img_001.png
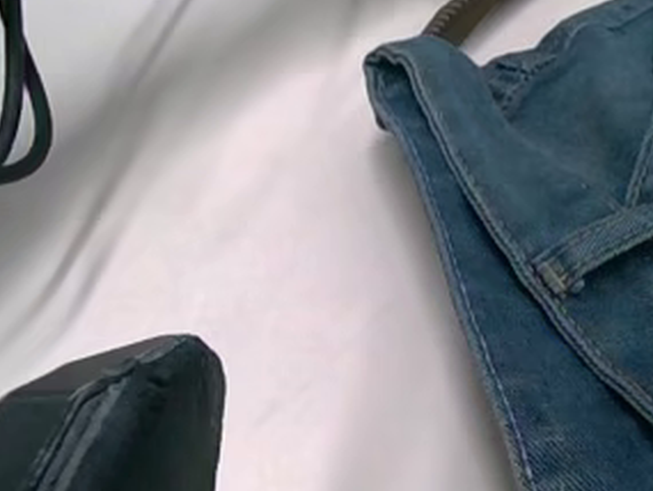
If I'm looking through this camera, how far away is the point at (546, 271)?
Close to 22.5 cm.
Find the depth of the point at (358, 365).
Roughly 25.6 cm.
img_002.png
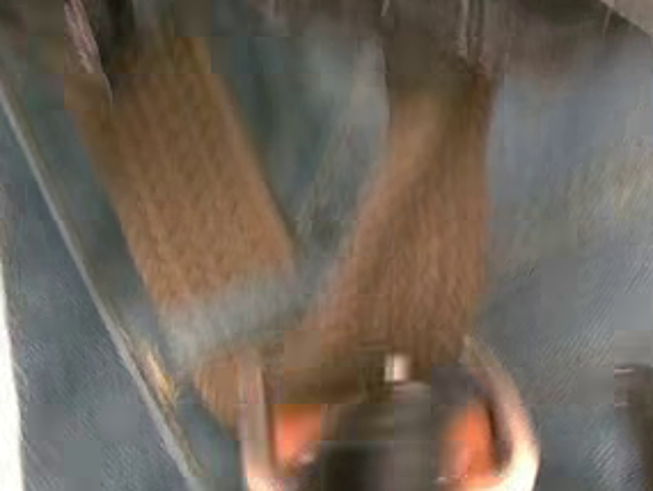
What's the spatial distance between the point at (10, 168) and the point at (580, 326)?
I get 14.0 cm.
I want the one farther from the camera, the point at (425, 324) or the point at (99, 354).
The point at (99, 354).
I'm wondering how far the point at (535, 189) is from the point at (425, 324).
It comes to 9.2 cm.
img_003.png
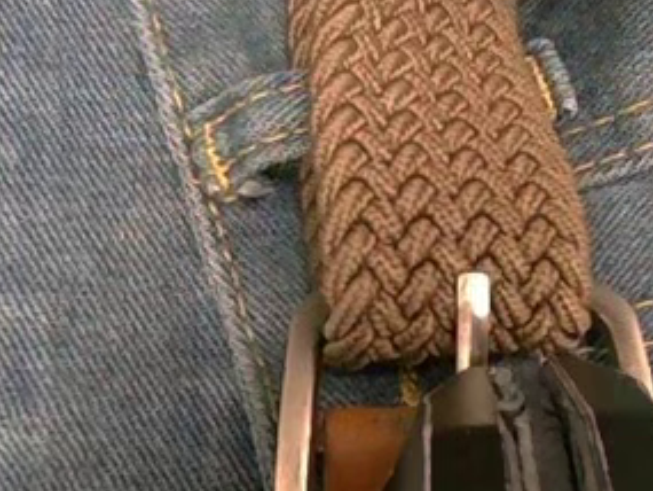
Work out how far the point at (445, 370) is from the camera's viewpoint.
I'd say 10.2 cm.
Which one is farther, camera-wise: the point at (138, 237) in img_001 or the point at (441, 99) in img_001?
the point at (138, 237) in img_001
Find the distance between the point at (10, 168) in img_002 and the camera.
Close to 22.7 cm.
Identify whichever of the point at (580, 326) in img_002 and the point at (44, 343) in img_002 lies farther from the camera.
The point at (44, 343) in img_002, I'd say.
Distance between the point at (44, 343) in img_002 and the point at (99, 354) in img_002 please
It comes to 1.5 cm.
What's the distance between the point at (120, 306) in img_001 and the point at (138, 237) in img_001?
I get 3.5 cm.
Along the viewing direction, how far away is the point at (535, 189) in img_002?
The depth is 18.2 cm.
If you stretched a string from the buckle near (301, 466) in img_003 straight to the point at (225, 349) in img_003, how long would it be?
Just about 2.5 cm.
